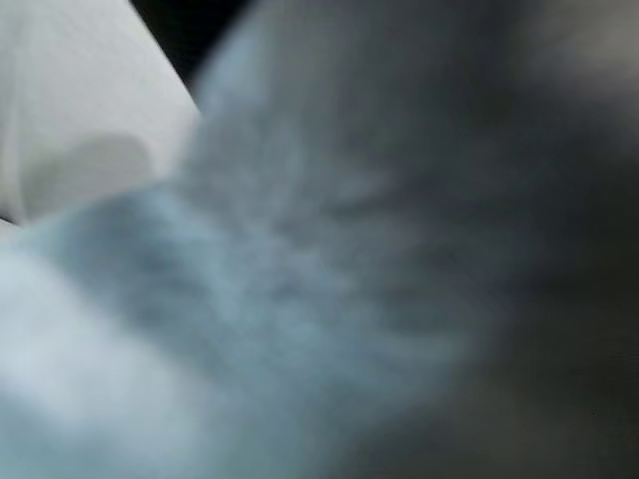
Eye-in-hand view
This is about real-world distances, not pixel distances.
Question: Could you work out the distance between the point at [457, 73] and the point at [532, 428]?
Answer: 77 mm

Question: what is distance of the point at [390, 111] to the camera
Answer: 76 mm

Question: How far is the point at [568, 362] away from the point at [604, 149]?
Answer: 46 mm

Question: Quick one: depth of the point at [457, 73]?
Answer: 68 mm

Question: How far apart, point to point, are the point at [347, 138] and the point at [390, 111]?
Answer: 12 mm

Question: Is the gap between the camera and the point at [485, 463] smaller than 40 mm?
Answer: nope

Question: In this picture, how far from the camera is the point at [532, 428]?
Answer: 65 mm

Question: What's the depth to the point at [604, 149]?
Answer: 64 mm

